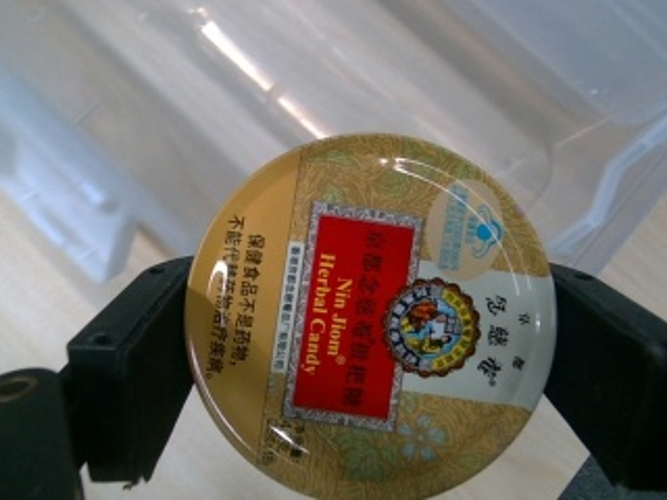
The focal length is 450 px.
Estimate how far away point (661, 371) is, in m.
0.060
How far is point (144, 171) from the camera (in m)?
0.245
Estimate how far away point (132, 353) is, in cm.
6.2
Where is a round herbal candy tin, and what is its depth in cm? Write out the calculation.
Position in the image: (369, 307)
Endpoints: (186, 316), (553, 316)
Span in the image = 553 − 186 = 367 px
Physical span ≈ 5.9 cm
Depth = focal length × physical span / span in the image = 450 × 5.9 / 367 = 7.2 cm
